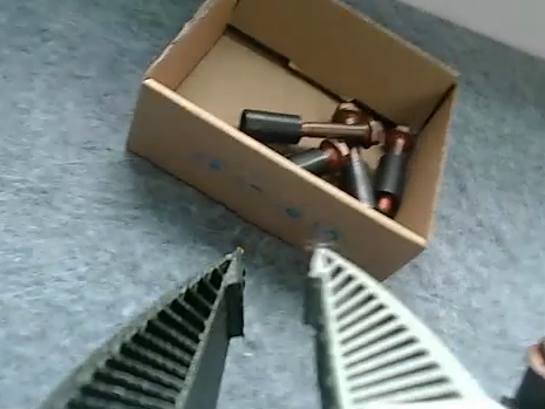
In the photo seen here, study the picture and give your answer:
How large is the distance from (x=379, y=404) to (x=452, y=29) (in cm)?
47.4

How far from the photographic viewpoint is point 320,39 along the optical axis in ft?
1.125

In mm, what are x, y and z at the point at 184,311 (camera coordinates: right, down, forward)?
(-18, 22, 110)

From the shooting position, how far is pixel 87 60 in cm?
29.8

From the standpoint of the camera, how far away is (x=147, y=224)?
0.256 meters

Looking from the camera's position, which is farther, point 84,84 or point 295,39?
point 295,39

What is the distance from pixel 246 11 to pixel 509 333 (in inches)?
10.08

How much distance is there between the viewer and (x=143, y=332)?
10.1 centimetres

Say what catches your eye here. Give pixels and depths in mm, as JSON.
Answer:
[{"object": "grey carpet-like table cover", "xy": [5, 140], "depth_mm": 252}]

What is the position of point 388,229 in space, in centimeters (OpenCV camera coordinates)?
(5.5, 1.2, 24.9)

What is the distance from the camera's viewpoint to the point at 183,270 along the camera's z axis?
0.820 ft

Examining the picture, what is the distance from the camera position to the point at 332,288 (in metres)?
0.112

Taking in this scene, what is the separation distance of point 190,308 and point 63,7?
0.269 metres

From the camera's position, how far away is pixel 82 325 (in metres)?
0.220

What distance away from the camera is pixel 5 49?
0.280 m

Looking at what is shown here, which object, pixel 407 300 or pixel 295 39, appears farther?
pixel 295 39

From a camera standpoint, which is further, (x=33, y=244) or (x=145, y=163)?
(x=145, y=163)

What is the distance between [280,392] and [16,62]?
21.4cm
